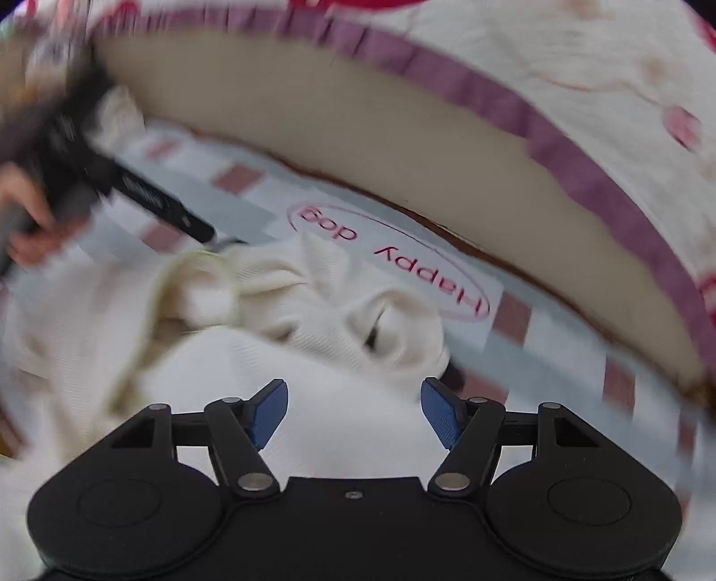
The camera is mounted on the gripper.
Distance from camera: which is greater, point column 191, row 125 or point column 385, row 53? point column 191, row 125
Find the real distance, not the image one, between point column 385, row 53 and point column 578, row 193. (Unit: mm) 239
Can you estimate how far point column 614, row 284 is from point column 394, row 179? (Unit: mm) 314
Point column 614, row 284 is further than point column 578, row 193 by how much? (Unit: mm) 54
camera to point column 411, row 174 distance pls
(Unit: mm) 391
Could you estimate how far point column 394, row 179 is from the camera? (Unit: mm) 409
How far is point column 174, row 44 to point column 191, row 125? (Unit: mm) 169
